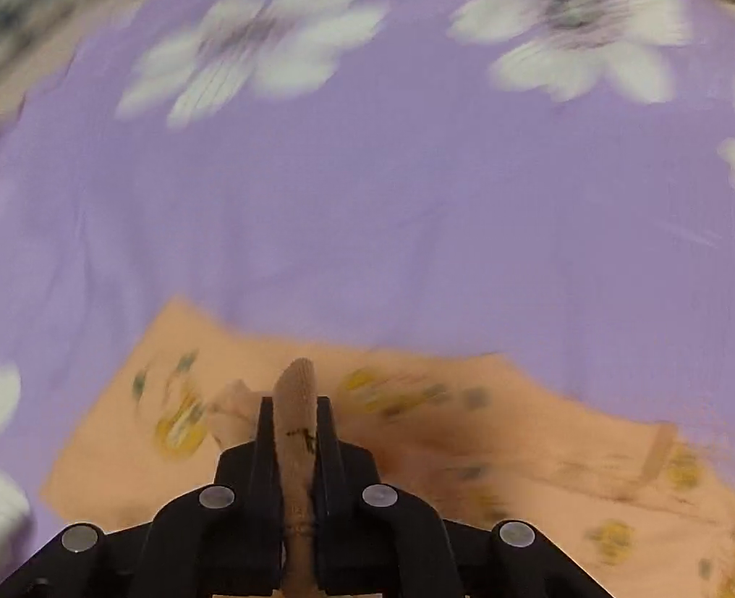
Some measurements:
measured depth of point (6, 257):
0.26 m.
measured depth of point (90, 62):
0.38 m.
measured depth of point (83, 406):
0.21 m.
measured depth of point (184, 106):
0.33 m.
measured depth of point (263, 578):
0.06 m.
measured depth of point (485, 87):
0.33 m.
